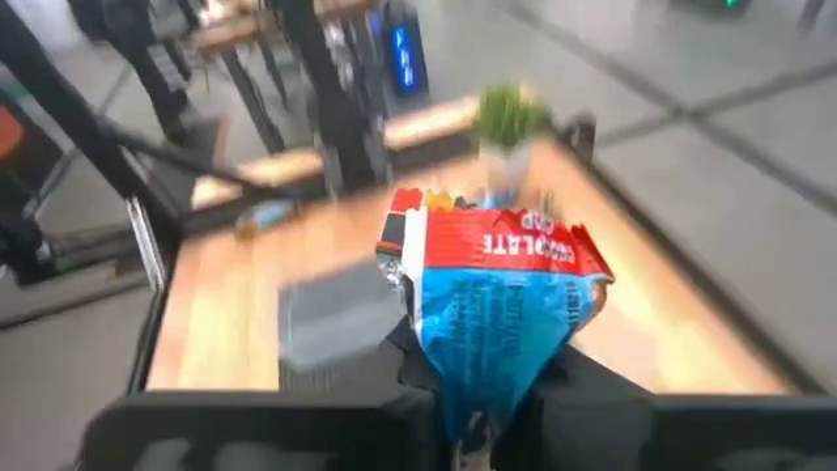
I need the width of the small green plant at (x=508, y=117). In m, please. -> I'd put it at 0.091 meters.
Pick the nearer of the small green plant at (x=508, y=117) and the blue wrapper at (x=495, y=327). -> The nearer one is the blue wrapper.
